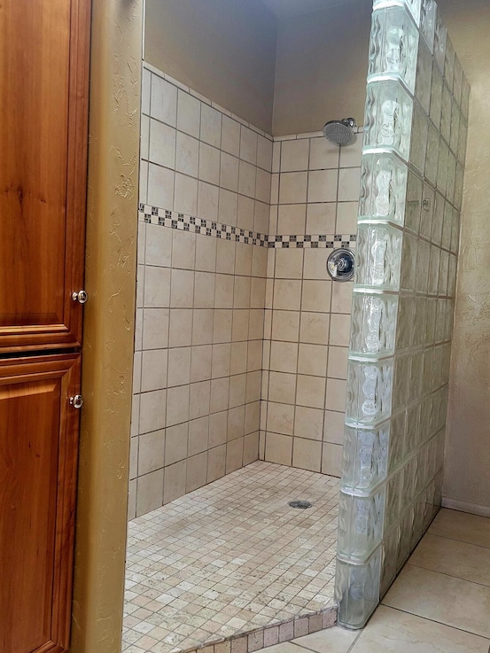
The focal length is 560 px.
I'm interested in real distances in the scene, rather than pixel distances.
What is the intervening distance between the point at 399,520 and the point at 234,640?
78cm

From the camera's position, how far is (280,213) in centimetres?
314

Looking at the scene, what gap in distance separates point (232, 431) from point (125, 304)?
176 centimetres

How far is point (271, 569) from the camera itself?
1.96 m

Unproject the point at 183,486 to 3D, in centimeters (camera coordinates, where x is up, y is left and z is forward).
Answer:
(-76, 29, 262)

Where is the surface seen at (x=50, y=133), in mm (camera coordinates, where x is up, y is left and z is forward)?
(395, 397, 1156)

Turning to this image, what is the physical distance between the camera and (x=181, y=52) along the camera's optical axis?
96.4 inches

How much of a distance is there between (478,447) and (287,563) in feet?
4.08

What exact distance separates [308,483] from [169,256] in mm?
1383

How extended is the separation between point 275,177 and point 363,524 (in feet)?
6.73

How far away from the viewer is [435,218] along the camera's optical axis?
220 centimetres

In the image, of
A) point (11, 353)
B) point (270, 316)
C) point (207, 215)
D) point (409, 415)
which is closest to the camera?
point (11, 353)

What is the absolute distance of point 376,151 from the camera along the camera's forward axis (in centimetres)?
166

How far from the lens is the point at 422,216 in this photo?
2008mm

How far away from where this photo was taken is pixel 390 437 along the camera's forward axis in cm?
184

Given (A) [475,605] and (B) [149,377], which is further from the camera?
(B) [149,377]

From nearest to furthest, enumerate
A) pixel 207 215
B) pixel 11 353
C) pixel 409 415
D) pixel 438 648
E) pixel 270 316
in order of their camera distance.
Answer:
pixel 11 353, pixel 438 648, pixel 409 415, pixel 207 215, pixel 270 316

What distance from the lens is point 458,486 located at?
276 cm

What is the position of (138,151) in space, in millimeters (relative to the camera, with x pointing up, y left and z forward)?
(416, 253, 1342)

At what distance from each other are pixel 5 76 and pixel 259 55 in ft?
7.44

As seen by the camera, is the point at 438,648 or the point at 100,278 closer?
the point at 100,278

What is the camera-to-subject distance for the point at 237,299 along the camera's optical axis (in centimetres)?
294

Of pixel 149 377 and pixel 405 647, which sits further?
pixel 149 377
